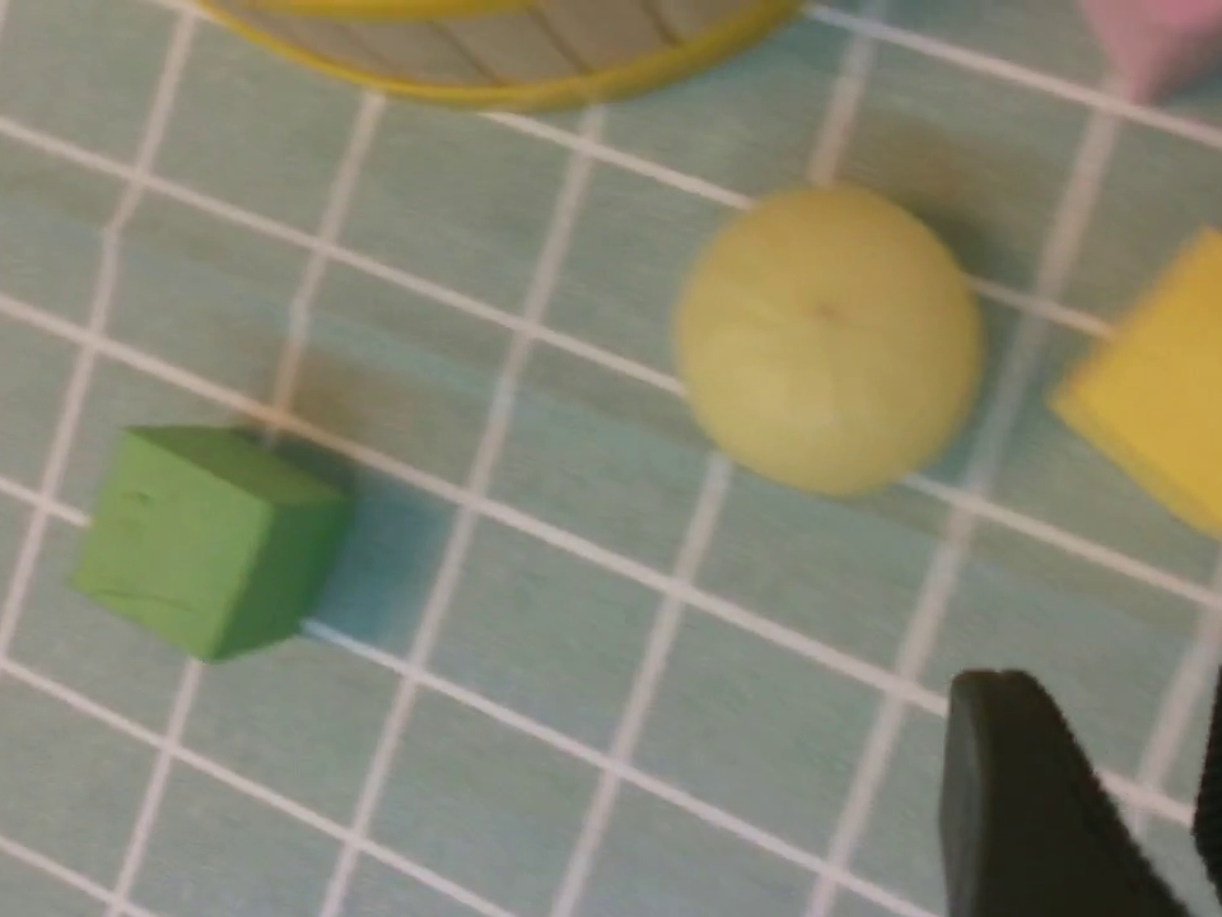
If this photo were flipped left to right, would the yellow-green bun appear to the right or left of the green cube at (205, 536)?
Answer:
left
Suppose the image is mirrored top-to-bottom; is the yellow-green bun then positioned lower in it than the green cube at (205, 536)?
Answer:
yes
If this photo were flipped top-to-bottom, would the yellow-green bun appear to the right or left of the green cube at (205, 536)?
Answer:
right
Which side of the photo, top or bottom, should a crop start from so that the yellow-green bun disappears before the green cube at (205, 536)?
Answer:
top
